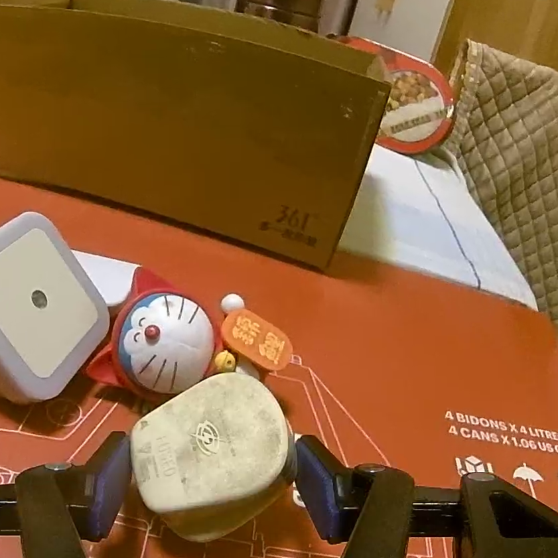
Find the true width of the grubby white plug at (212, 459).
I'd say 1.8 inches.
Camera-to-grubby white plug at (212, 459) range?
It's roughly 5.0 inches from the lens.
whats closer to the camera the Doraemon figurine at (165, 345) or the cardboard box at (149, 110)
It's the Doraemon figurine.
